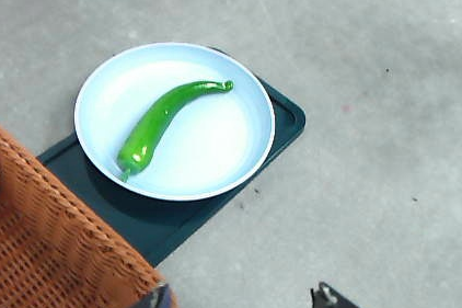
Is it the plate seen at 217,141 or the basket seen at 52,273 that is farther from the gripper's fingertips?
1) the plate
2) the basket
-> 1) the plate
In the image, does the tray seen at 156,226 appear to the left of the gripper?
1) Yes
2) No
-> 1) Yes
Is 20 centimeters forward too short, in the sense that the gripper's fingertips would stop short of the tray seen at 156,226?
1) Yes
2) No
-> 1) Yes
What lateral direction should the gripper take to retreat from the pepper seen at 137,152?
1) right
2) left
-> 1) right
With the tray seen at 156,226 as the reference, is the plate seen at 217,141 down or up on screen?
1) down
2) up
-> 2) up
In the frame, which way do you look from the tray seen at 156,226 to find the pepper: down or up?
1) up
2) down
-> 1) up
